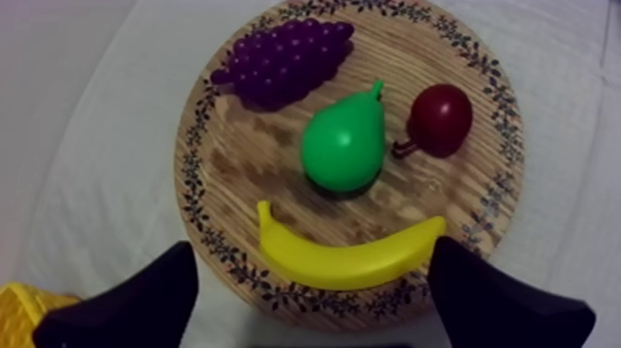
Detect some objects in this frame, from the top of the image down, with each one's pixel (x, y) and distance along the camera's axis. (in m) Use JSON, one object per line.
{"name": "purple toy grapes", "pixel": [273, 68], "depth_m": 0.302}
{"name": "dark red toy cherry", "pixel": [440, 120], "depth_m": 0.256}
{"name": "green toy pear", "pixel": [342, 150], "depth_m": 0.255}
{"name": "round wooden board", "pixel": [228, 157], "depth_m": 0.343}
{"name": "yellow toy banana", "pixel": [300, 260], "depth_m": 0.263}

